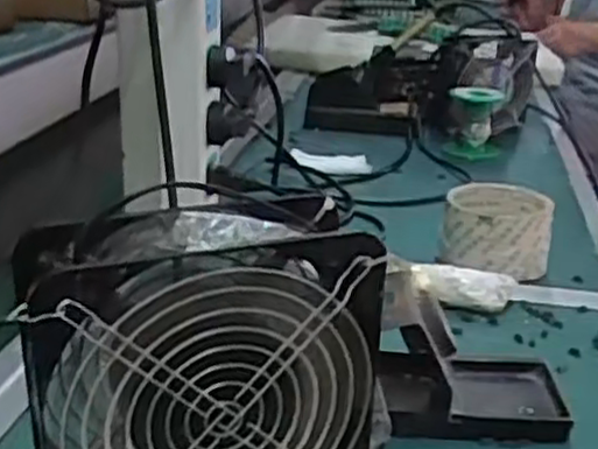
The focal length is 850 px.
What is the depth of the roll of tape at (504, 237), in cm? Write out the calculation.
Edge pixels: (441, 233), (551, 233)
Physical size ≈ 9.0 cm
Size in the image = 551 - 441 = 110 px
Depth = focal length * physical size / size in the image = 850 * 9.0 / 110 = 69.5 cm
